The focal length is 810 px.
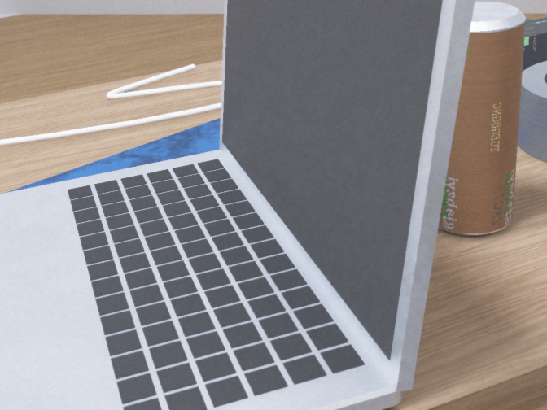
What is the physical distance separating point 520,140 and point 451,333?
0.790 ft

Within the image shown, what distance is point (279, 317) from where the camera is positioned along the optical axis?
0.416 metres

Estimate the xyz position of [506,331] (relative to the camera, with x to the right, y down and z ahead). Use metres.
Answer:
(0.119, 0.064, 0.413)

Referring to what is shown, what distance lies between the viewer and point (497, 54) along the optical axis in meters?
0.442

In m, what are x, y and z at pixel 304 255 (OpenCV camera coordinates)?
(0.018, 0.029, 0.461)

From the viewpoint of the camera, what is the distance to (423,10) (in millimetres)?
313

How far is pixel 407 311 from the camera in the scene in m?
0.347

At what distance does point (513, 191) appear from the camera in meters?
0.494

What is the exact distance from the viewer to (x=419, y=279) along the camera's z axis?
0.341 meters

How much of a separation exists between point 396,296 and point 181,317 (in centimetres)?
12.5

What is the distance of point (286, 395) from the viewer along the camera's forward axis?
1.193 feet

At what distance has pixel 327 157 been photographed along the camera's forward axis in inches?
16.39

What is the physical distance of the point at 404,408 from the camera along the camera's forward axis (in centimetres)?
36.8

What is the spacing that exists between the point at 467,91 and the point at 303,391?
0.196 meters

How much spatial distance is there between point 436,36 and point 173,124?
0.431 meters

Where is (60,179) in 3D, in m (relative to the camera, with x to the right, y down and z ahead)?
(-0.163, -0.020, 0.624)

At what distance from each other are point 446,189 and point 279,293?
4.96 inches

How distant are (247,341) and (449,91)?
0.541 ft
